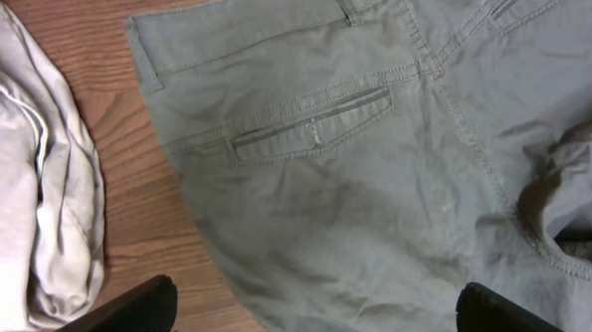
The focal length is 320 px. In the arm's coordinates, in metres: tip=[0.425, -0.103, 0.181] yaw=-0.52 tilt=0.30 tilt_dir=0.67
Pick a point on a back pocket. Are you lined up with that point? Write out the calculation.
Back pocket: pixel (310, 127)
Going straight down, the gripper lands at: (294, 179)
Error right in the image ≈ 0.014 m
Error up in the image ≈ 0.045 m
Image right, in the arm's axes = (cos(yaw), sin(yaw)) = (cos(-0.52), sin(-0.52)) = (0.868, -0.497)
Image up, in the arm's axes = (-sin(yaw), cos(yaw)) = (0.497, 0.868)
Move = error right × image right + error up × image up = 0.014 × (0.868, -0.497) + 0.045 × (0.497, 0.868) = (0.035, 0.032) m
Target = tip + move = (0.425, -0.103) + (0.035, 0.032) = (0.460, -0.071) m
Length of the move = √(0.035² + 0.032²) = 0.047 m
Lined up (within 0.02 m)? 0.047 ≥ 0.02, so no
